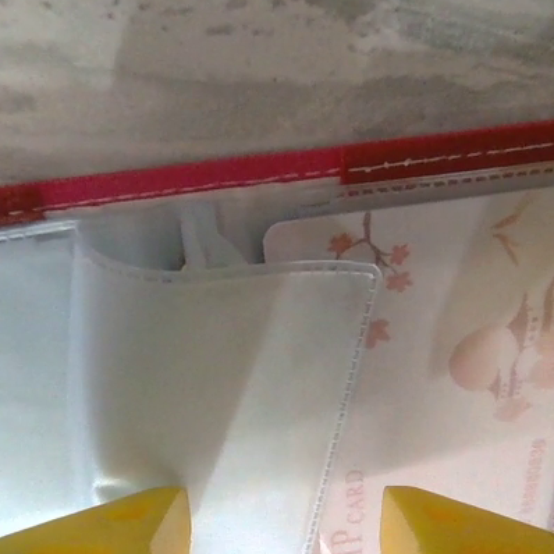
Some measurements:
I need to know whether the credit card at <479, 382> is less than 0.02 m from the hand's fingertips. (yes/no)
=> no
